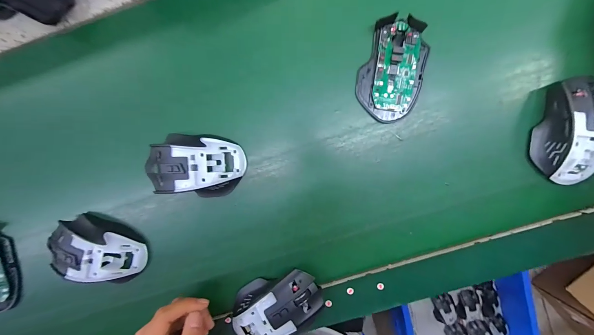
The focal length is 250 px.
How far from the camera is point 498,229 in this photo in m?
0.32

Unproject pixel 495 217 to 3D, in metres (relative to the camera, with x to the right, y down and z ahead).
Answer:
(0.247, 0.062, 0.316)

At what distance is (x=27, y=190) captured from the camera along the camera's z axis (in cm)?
49.1

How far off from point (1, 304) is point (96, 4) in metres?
0.40

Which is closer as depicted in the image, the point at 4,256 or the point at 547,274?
the point at 4,256

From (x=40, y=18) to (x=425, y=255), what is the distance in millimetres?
541

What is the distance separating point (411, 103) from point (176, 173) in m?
0.28

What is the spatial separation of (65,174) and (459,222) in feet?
2.53

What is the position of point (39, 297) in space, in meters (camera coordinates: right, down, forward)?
(-0.345, 0.174, 0.340)

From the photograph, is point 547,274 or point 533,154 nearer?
point 533,154

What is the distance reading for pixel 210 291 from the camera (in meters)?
0.33

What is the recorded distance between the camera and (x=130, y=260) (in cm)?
31.8

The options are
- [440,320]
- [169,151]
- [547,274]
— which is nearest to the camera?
[169,151]

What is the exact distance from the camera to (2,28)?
0.32 m

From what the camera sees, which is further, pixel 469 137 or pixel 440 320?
pixel 440 320

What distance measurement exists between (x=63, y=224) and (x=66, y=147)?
333 mm

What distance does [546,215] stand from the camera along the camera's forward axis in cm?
30.9

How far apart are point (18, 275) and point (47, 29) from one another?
326 millimetres

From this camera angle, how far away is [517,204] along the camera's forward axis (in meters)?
0.31

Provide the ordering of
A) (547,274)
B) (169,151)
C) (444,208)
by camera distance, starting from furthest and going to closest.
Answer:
1. (547,274)
2. (444,208)
3. (169,151)

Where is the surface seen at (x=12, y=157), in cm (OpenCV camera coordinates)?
(-46.4, -1.6, 41.3)

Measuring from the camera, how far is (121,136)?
70.7 centimetres

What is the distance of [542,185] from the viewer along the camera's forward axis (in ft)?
0.99
